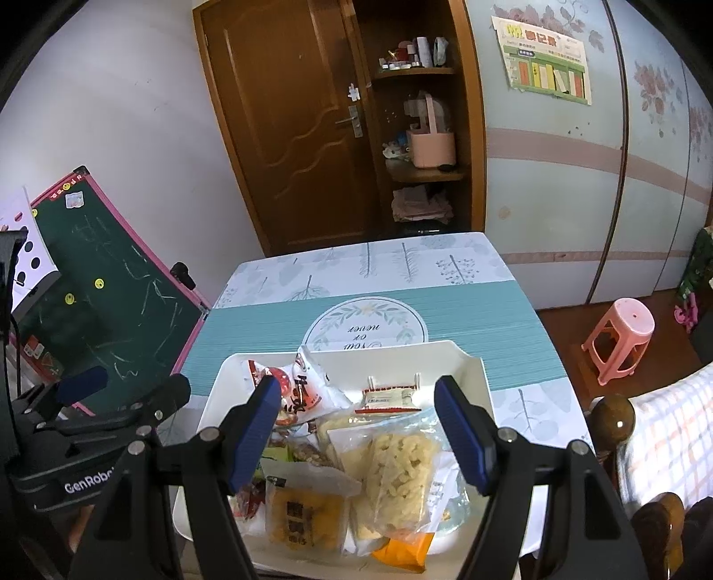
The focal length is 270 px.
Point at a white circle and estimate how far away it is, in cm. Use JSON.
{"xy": [367, 321], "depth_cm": 45.9}
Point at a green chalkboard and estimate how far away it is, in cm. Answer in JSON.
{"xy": [122, 287], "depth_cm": 54.2}
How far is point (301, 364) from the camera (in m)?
0.289
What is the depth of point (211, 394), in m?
0.286
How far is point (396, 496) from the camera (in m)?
0.191
